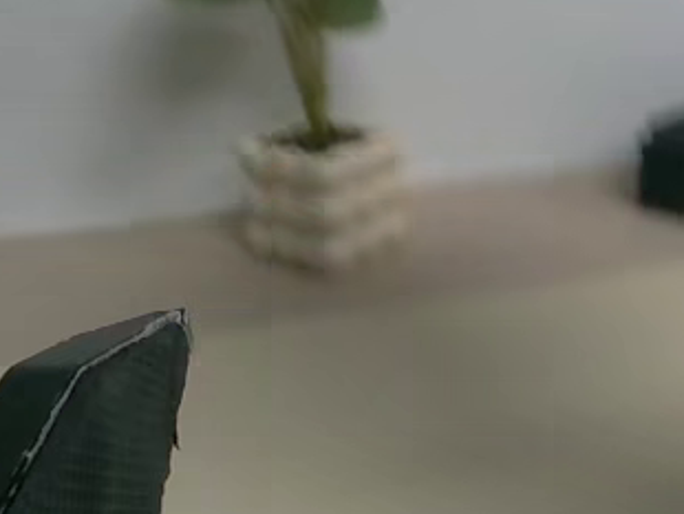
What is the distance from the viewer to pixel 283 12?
22.10 inches

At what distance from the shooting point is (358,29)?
583 millimetres

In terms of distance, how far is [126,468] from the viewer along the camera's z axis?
0.08 meters

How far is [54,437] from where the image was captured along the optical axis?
0.07 meters

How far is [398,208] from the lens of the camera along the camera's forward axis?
595 millimetres

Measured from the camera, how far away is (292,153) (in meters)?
0.56

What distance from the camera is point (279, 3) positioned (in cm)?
56.2

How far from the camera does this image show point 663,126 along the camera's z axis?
0.64 meters
